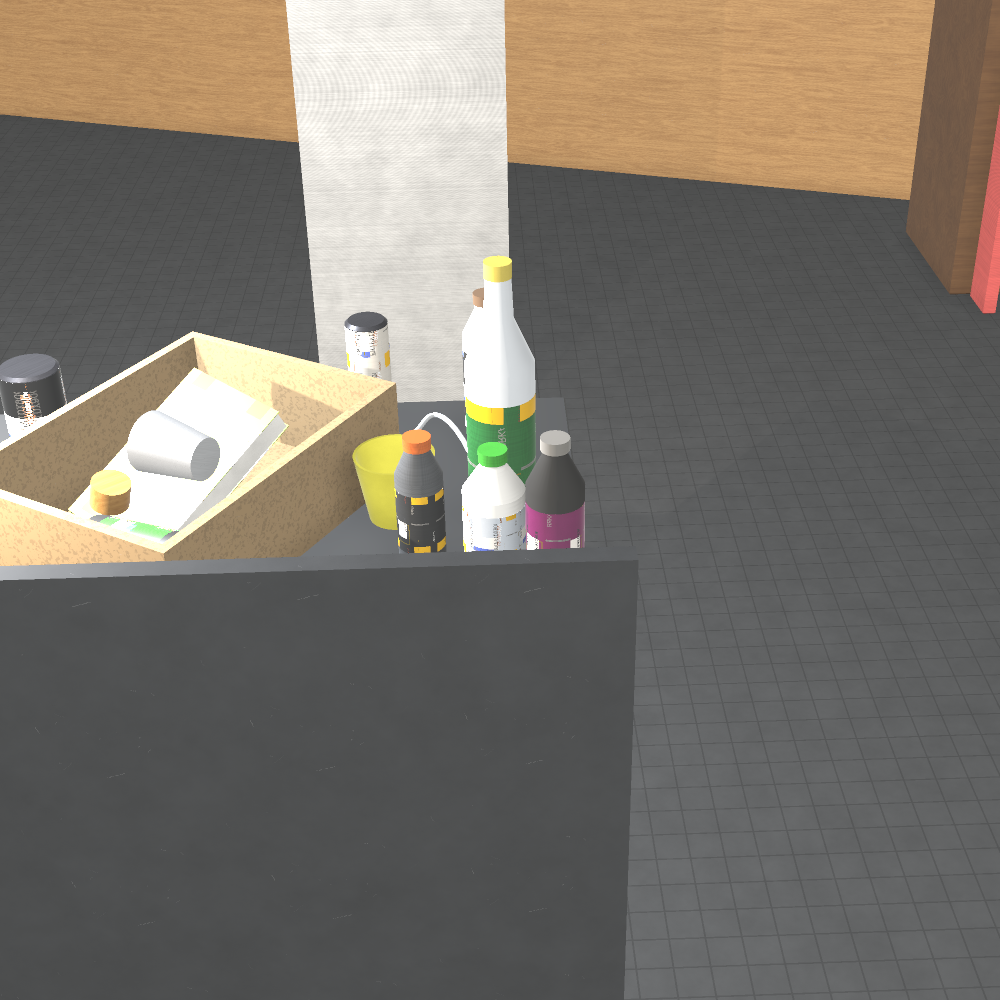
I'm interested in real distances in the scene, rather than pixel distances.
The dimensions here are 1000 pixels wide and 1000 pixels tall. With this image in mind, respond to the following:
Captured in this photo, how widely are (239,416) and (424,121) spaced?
154.6cm

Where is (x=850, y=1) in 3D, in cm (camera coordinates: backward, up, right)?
(-427.9, 142.8, 100.4)

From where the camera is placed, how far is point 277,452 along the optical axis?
181.4cm

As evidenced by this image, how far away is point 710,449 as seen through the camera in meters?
3.240

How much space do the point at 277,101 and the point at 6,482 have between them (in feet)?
12.113

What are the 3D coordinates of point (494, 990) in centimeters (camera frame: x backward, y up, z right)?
(-142.0, -46.6, -0.5)

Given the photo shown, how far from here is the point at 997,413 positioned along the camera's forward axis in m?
3.352

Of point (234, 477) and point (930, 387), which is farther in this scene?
point (930, 387)

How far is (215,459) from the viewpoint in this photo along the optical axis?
1602 mm

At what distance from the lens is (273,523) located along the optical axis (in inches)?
61.52

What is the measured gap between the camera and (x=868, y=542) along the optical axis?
2.915 m

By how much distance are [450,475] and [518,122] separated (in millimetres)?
3261

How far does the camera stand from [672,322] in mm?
3799

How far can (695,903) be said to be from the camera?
212.9cm

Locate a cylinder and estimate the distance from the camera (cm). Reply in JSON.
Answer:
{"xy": [110, 492], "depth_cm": 154.6}

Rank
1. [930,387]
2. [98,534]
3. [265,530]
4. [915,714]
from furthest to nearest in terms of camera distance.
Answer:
[930,387], [915,714], [265,530], [98,534]

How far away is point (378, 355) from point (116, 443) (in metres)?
0.329

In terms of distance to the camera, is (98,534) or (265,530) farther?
(265,530)
